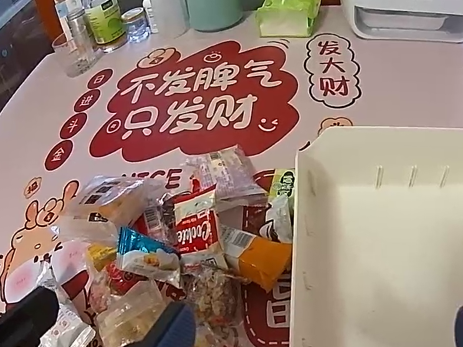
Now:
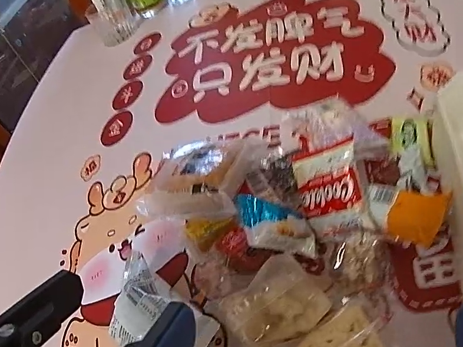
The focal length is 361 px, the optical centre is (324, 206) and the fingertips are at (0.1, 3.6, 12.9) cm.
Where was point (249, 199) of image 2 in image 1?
[128, 231]
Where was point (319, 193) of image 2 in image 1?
[188, 232]
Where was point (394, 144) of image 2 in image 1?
[271, 193]
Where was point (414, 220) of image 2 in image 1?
[259, 265]
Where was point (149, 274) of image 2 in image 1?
[55, 286]
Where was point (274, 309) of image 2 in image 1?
[134, 326]
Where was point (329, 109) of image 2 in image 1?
[217, 157]
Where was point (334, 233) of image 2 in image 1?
[193, 269]
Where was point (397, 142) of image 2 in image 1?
[274, 191]
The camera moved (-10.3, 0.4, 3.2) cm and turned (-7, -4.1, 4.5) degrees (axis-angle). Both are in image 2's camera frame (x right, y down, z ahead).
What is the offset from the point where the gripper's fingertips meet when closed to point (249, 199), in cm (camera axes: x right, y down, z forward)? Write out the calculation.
Match in image 1: (128, 231)
Lens distortion: too large to triangulate
Depth ≈ 28.6 cm
Right of the camera ≈ -6.1 cm
Down from the camera ≈ -0.5 cm
Offset = (right, down, depth) - fingertips = (-6.1, -0.5, 28.6) - (0.1, 3.6, 12.9) = (-6.2, -4.1, 15.7) cm
Is that point where the fingertips would close? no
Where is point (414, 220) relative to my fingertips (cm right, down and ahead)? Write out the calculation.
Match in image 1: (259, 265)
Lens distortion: small
Corrected for the turn = (259, 265) rotated by (7, 4.1, -4.5) degrees = (289, 224)
Shift in x = 289 - 414 = -125 px
Pixels from centre = 289 - 324 = -35 px
Depth = (focal length * move right - pixels from centre * move ahead) / shift = (361 * (-10.3) - (-35) * 3.2) / (-125) = (-3718.3 - (-112)) / (-125) = -3606.3 / (-125) = 28.9 cm
Right of the camera ≈ 7.4 cm
Down from the camera ≈ 1.2 cm
Offset = (right, down, depth) - fingertips = (7.4, 1.2, 28.9) - (0.1, 3.6, 12.9) = (7.3, -2.4, 16.0) cm
Is that point where the fingertips would close? no
